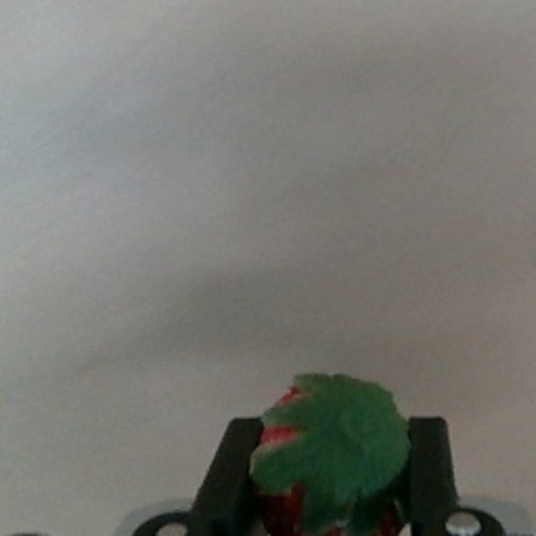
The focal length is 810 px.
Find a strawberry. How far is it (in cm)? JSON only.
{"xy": [331, 467], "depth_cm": 13.7}
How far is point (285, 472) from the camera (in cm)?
13.8
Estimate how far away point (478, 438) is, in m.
0.257
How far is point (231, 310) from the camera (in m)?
0.260
